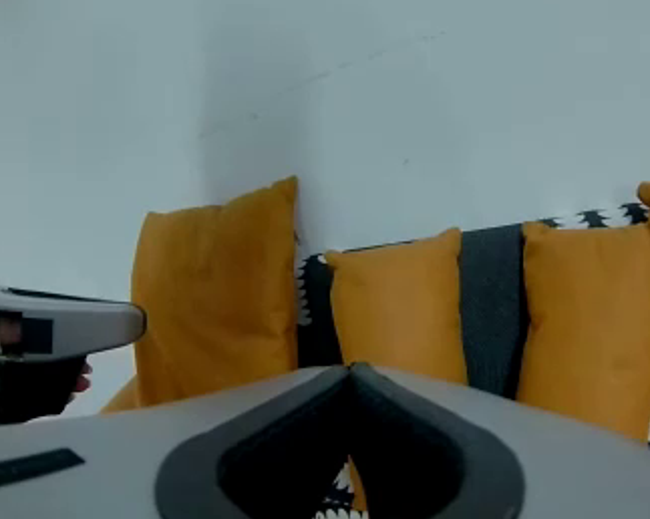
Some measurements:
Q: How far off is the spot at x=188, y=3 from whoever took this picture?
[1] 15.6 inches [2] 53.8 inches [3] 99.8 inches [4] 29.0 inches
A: [1]
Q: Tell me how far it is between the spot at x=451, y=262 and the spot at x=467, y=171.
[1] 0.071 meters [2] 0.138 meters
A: [2]
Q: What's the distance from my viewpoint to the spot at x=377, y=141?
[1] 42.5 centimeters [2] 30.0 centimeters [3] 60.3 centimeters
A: [1]
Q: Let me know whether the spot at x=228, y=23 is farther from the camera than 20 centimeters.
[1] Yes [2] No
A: [1]
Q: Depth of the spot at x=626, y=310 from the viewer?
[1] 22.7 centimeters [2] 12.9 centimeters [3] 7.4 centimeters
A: [1]
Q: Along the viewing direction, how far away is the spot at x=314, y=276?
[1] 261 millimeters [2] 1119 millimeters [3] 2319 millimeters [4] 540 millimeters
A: [4]
